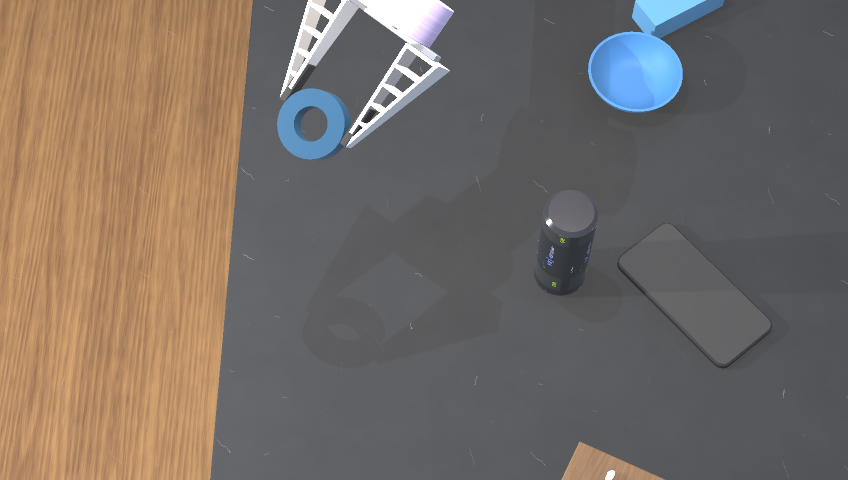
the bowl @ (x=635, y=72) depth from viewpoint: 2.20 metres
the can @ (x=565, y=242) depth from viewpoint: 1.97 metres
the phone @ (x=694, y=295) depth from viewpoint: 2.07 metres
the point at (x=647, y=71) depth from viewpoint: 2.20 metres
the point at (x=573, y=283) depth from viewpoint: 2.05 metres
